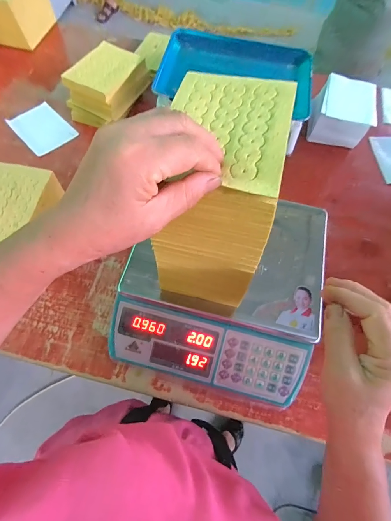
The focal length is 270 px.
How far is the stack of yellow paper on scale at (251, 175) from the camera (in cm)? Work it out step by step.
Endpoints: (236, 76), (201, 299)
True span ≈ 26.4 cm
Span in the image = √((236 − 201)² + (299 − 76)²) = 226 px
Distance = focal length × true span ÷ span in the image = 270 × 26.4 ÷ 226 = 31.5 cm
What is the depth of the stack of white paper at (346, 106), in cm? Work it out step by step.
Endpoints: (340, 75), (340, 147)
True span ≈ 17.3 cm
Span in the image = 147 − 75 = 72 px
Distance = focal length × true span ÷ span in the image = 270 × 17.3 ÷ 72 = 64.9 cm
